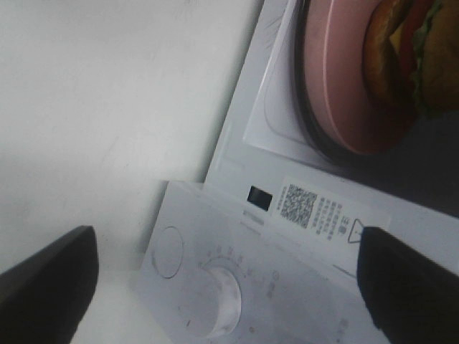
[request] Aligning with the plate at pixel column 337, row 94. Lateral correction? Vertical correction in centimetres?
[reply] 10.0 centimetres right and 1.2 centimetres up
[request] Aligning with the burger at pixel column 412, row 58. Lateral correction? Vertical correction in centimetres?
[reply] 15.1 centimetres right and 4.4 centimetres up
[request] Aligning with the white dial at pixel column 216, row 294. Lateral correction? Vertical correction in centimetres?
[reply] 0.6 centimetres left and 6.8 centimetres down
[request] The QR code at pixel column 297, row 204 sideways from the fingers: how far in centimetres?
[reply] 3.9 centimetres right
[request] Looking down the gripper's axis, how far ahead of the tips is the burger at pixel column 412, row 58 in centimetres?
[reply] 19.4 centimetres
